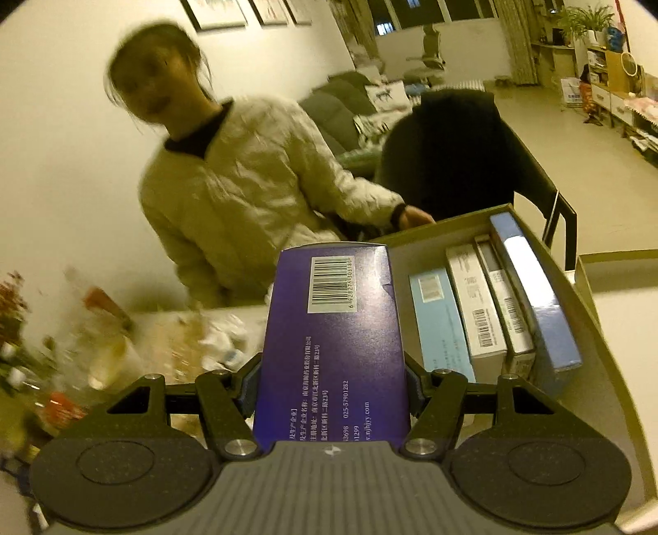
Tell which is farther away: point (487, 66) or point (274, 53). point (487, 66)
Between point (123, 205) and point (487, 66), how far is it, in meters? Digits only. 4.48
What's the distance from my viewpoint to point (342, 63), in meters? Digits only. 2.70
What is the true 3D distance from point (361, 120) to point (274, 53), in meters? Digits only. 0.75
